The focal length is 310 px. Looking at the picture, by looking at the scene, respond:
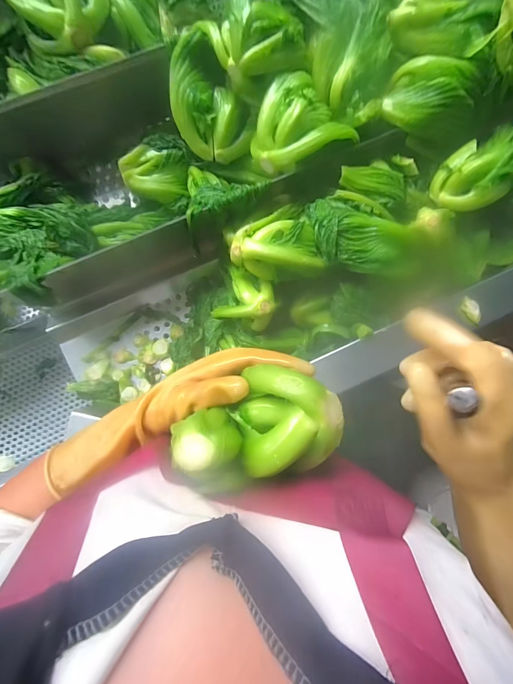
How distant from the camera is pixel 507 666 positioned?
0.564 feet

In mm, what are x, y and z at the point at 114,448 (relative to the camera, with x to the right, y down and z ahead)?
(-133, 99, 295)

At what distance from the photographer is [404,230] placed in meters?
0.47

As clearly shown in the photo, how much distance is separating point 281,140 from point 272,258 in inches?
7.02

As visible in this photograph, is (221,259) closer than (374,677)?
No

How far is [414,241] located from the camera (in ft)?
1.53

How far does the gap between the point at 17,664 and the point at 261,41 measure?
0.65m

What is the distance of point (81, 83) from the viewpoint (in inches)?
19.26

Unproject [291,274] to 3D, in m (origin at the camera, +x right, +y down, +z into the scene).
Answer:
(0.053, -0.101, 0.465)

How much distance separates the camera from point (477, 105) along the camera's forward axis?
0.47 metres

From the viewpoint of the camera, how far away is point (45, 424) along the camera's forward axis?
0.65 m

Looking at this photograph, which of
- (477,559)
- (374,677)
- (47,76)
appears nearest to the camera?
(374,677)

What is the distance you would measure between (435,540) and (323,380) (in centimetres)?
33.1

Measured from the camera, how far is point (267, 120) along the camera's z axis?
1.491ft

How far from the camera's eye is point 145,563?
183mm

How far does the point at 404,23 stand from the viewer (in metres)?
0.46

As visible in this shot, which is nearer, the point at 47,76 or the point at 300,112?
the point at 300,112

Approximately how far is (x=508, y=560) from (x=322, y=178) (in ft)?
1.79

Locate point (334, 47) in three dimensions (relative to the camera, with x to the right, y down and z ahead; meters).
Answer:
(0.114, -0.432, 0.461)

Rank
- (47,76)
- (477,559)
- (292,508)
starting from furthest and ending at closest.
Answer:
(47,76) > (477,559) > (292,508)

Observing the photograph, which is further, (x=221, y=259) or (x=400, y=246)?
(x=221, y=259)

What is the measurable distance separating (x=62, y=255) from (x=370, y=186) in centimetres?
49.9

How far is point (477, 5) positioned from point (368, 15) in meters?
0.14
